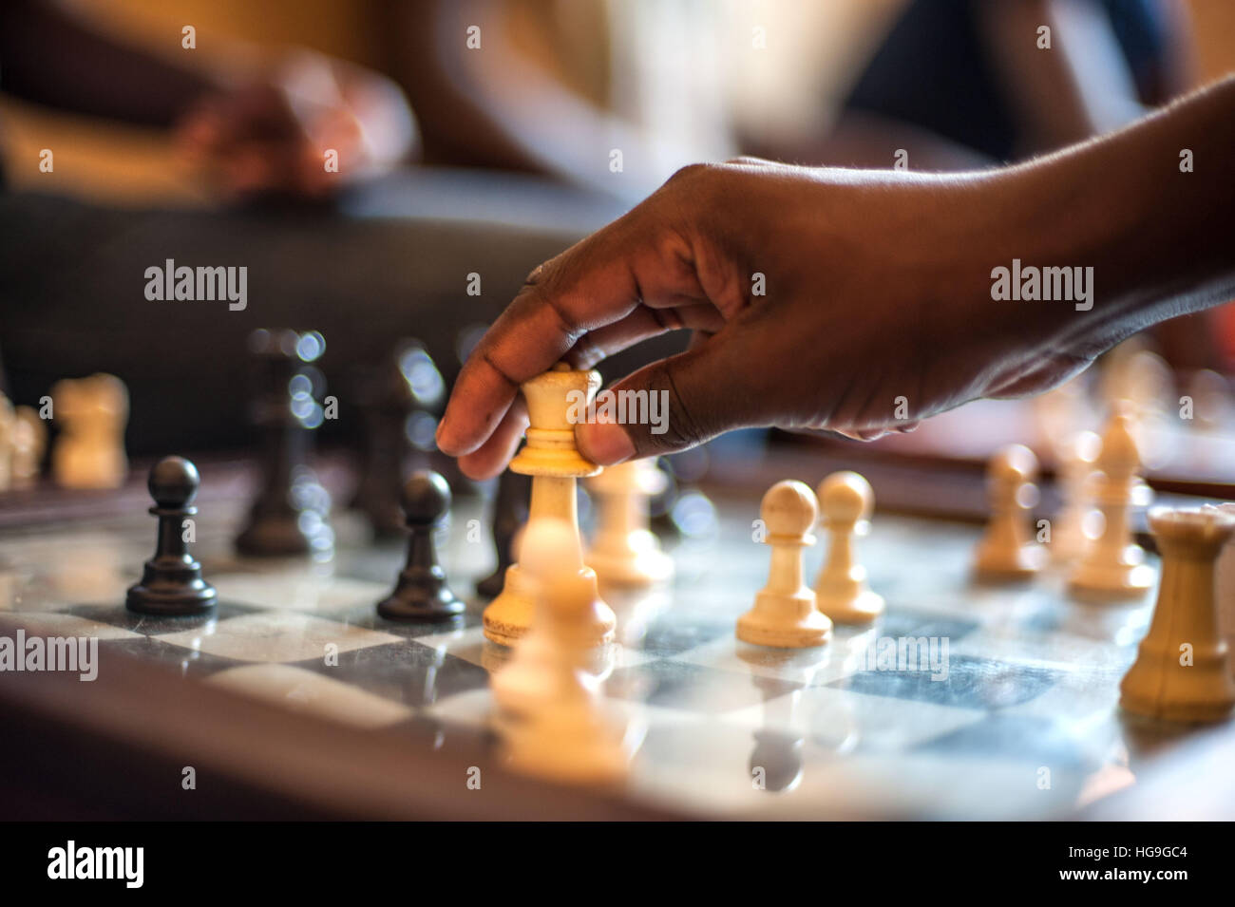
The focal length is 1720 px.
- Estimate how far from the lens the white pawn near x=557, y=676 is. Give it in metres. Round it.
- About 0.32 m.
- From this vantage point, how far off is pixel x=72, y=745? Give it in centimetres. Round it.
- About 33 cm.
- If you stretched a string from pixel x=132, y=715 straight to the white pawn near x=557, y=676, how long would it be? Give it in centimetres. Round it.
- About 8 cm.
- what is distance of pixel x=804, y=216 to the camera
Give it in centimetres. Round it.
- About 35 cm.
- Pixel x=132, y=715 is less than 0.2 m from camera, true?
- No.
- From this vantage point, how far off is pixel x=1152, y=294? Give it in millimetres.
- About 347 mm.
